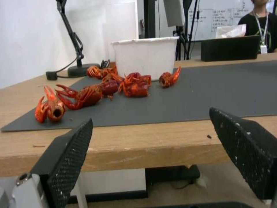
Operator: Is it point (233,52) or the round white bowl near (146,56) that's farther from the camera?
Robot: point (233,52)
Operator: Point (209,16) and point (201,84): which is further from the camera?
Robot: point (209,16)
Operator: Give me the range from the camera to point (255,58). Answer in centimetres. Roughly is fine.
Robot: 63
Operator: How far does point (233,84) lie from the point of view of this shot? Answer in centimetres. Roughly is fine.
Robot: 34
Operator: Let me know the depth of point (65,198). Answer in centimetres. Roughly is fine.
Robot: 8
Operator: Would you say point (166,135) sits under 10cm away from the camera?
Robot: Nope
